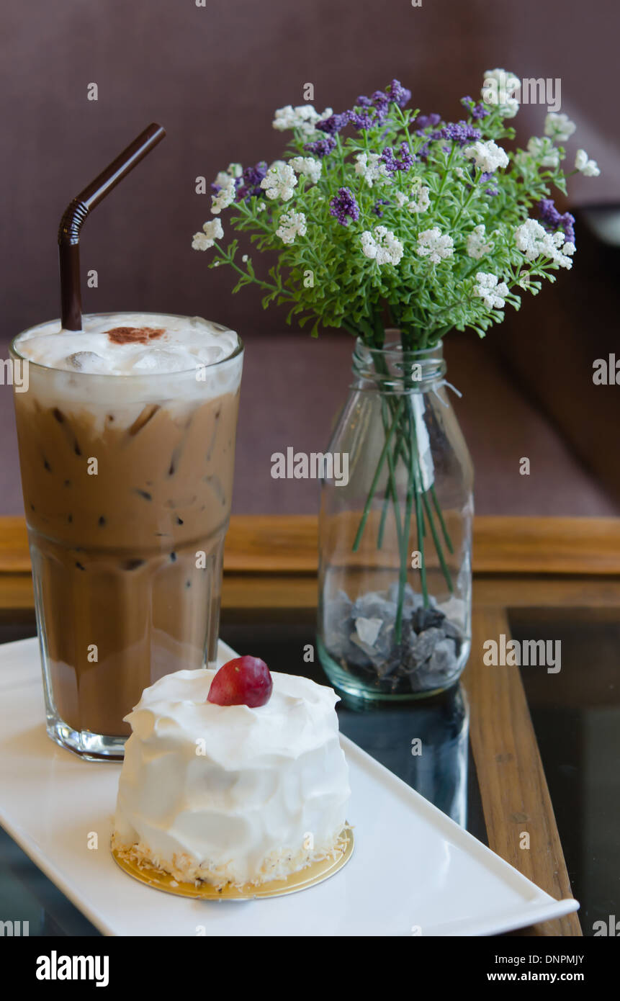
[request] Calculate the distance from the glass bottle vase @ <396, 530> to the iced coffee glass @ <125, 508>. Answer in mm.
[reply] I'd say 116 mm.
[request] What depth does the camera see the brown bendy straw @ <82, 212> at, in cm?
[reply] Around 61.3 cm.
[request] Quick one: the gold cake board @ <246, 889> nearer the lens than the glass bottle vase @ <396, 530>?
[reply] yes
